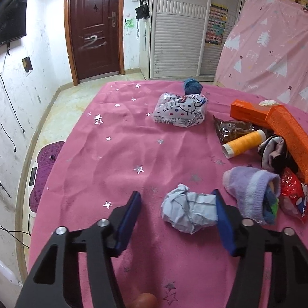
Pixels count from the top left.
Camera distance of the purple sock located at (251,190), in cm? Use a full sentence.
The z-distance from the camera to the purple sock located at (251,190) is 10.1 centimetres.
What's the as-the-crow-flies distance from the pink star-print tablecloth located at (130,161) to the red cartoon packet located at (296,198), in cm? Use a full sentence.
From the pink star-print tablecloth located at (130,161) to the red cartoon packet located at (296,198) it is 16.9 centimetres.
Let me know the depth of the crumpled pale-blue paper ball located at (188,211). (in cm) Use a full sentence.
The crumpled pale-blue paper ball located at (188,211) lies at roughly 9.9 centimetres from the camera.
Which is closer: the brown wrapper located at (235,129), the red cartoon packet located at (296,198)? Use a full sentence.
Of the red cartoon packet located at (296,198) and the brown wrapper located at (235,129), the one nearer the lens is the red cartoon packet.
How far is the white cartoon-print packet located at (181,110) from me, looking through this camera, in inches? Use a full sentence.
The estimated depth of the white cartoon-print packet located at (181,110) from the camera is 7.2 inches.
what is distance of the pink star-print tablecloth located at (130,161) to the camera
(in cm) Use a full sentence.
In camera coordinates, the pink star-print tablecloth located at (130,161) has a depth of 14.7 centimetres.
